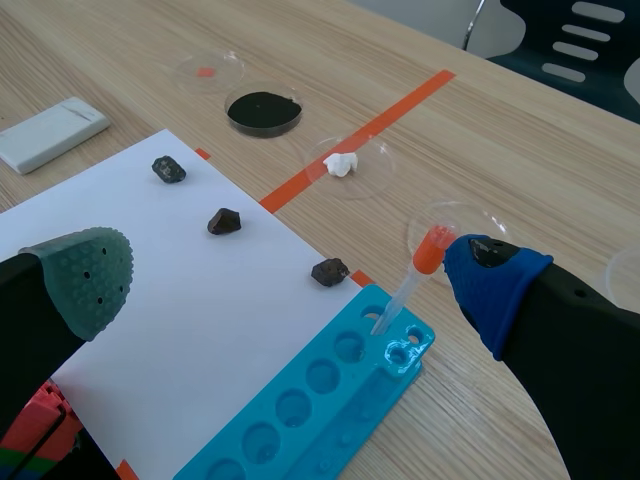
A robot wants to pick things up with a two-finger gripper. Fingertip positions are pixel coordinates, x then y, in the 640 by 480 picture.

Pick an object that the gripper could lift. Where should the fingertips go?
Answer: [[318, 182], [364, 154]]

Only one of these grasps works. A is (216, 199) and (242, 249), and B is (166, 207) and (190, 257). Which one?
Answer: A

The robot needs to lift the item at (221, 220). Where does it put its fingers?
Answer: [[199, 243], [248, 209]]

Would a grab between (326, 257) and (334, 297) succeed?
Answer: Yes

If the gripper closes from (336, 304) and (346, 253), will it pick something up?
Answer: Yes

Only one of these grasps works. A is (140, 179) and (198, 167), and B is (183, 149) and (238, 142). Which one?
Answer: A

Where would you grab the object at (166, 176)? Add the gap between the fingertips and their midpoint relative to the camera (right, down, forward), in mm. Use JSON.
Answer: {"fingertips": [[140, 179], [199, 170]], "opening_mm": 56, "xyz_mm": [-151, -61, 378]}

